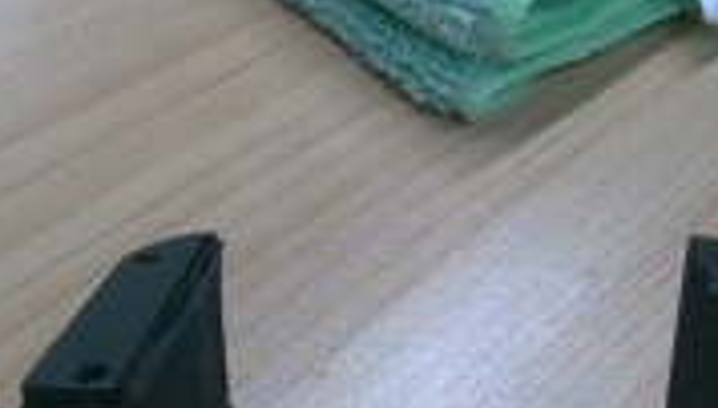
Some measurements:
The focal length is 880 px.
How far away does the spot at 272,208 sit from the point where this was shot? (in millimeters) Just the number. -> 168
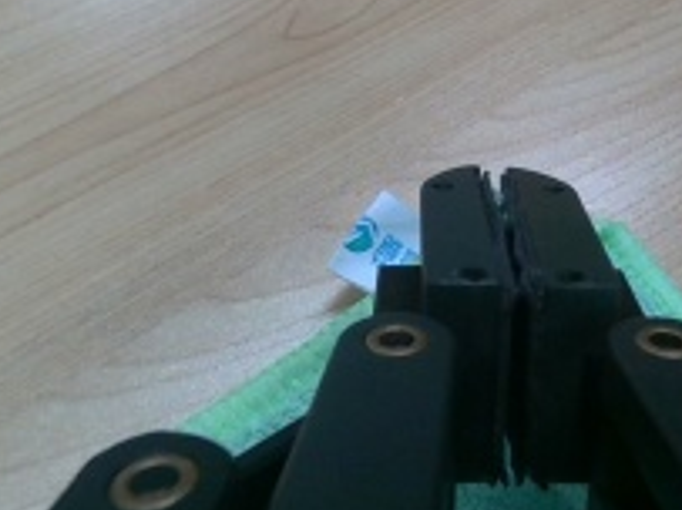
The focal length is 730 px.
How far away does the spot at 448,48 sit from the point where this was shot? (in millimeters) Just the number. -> 193
